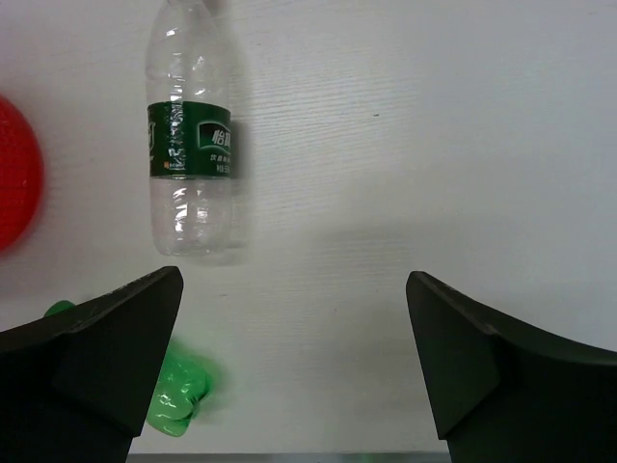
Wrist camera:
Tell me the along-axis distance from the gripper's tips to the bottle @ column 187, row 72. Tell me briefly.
Still 210 millimetres.
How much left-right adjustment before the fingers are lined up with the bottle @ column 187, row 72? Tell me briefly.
Looks like 92 millimetres left.
